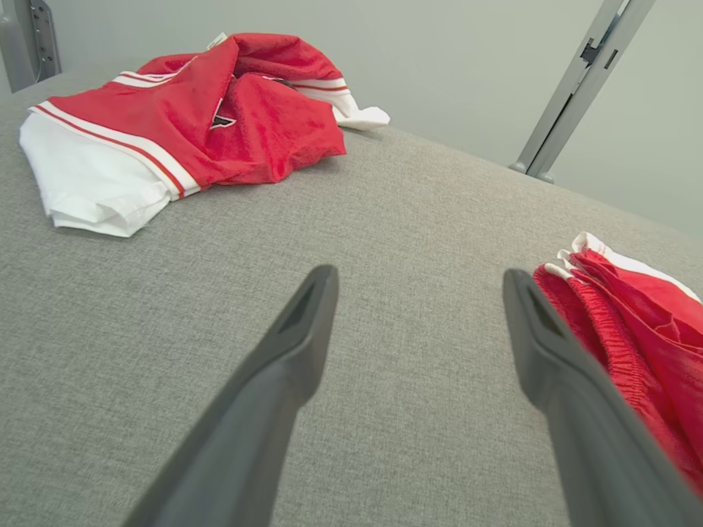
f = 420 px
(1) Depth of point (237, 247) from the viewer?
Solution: 28.1 centimeters
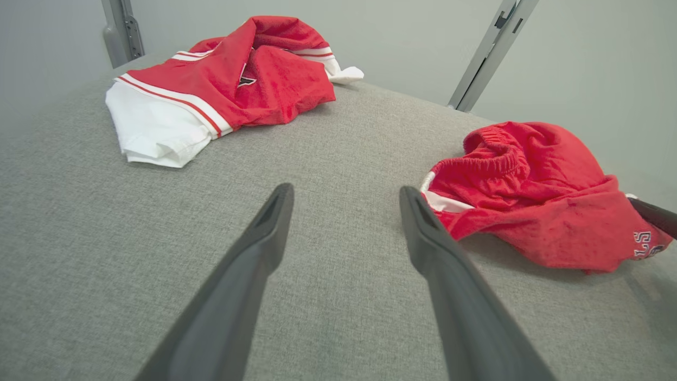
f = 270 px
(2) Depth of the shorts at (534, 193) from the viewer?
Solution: 20.8 centimeters
